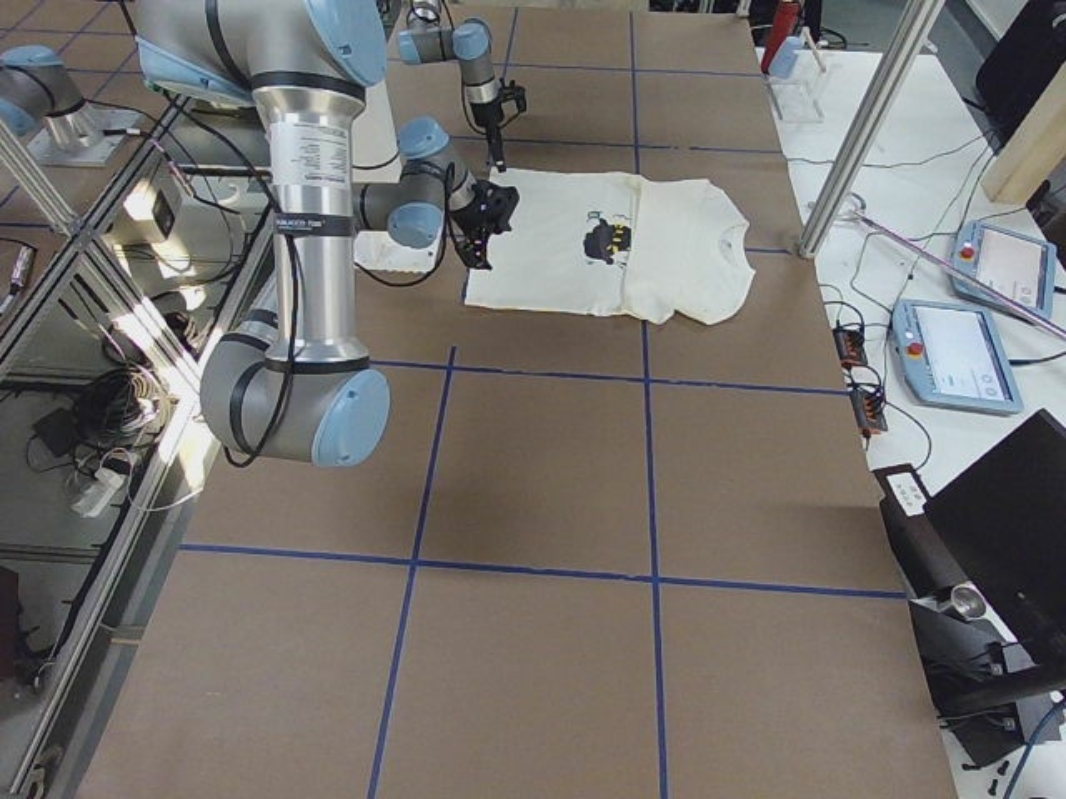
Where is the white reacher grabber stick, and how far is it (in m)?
(1008, 300), 1.439 m
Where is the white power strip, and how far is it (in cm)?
(105, 483), 184.3 cm
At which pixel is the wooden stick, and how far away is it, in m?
(808, 34), 1.935 m
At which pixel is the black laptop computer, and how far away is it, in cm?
(1005, 518), 86.3 cm
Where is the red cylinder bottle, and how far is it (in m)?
(783, 27), 1.975 m
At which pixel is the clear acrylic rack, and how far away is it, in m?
(798, 97), 2.011 m
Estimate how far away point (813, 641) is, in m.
0.951
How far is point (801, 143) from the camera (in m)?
1.879
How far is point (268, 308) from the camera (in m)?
0.810
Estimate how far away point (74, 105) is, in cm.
162.9
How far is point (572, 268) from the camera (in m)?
1.417
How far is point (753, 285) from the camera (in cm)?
138.9
